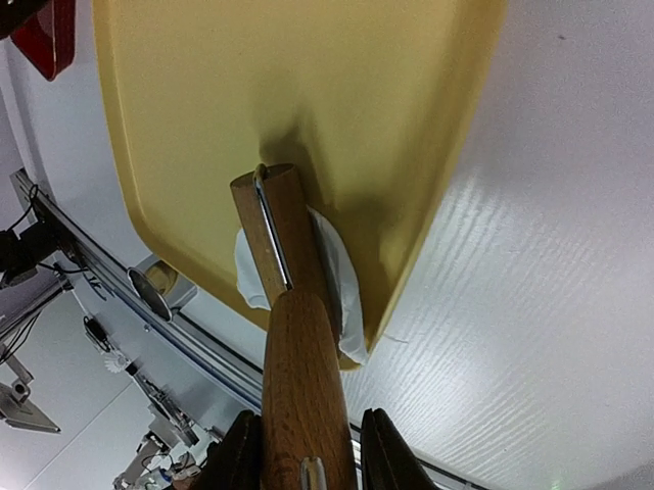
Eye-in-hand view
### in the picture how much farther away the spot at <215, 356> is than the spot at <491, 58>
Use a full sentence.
The depth gap between the spot at <491, 58> and the farther spot at <215, 356> is 10.0 inches.

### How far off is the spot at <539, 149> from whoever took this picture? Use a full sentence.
From where the picture was taken, the spot at <539, 149> is about 3.7 inches away.

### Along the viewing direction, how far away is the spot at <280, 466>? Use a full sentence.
The spot at <280, 466> appears at a camera distance of 2.8 inches.

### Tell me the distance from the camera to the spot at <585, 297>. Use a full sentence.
In this image, the depth of the spot at <585, 297> is roughly 4.3 inches.

